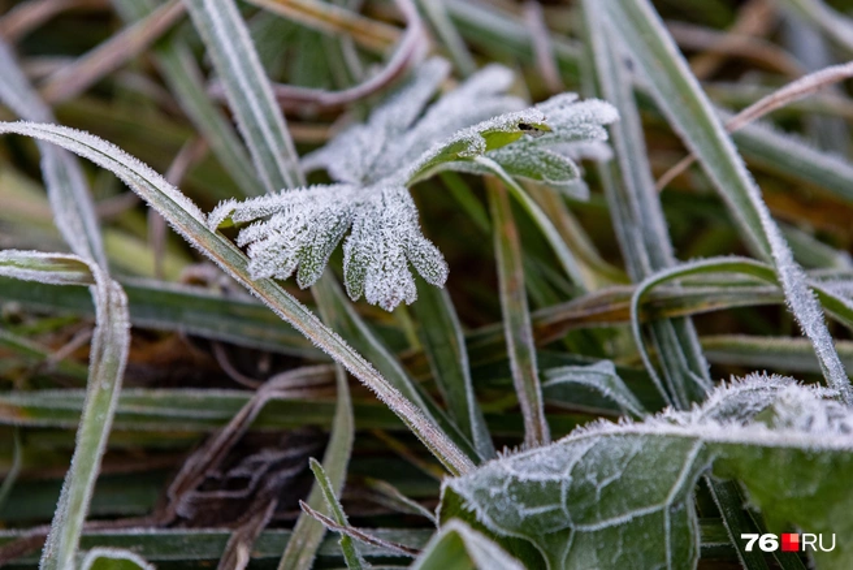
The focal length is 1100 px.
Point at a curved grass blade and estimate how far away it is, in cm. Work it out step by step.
Pixel: (518, 316)
Edge pixels: (492, 178), (536, 444)
Size in the image = √((536 - 492)² + (444 - 178)²) = 270 px
True size ≈ 3.3 cm
Depth = focal length × true size / size in the image = 1100 × 3.3 / 270 = 13.4 cm
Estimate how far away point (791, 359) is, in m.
0.134
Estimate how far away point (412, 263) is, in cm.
11.5
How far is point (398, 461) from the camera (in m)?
0.139
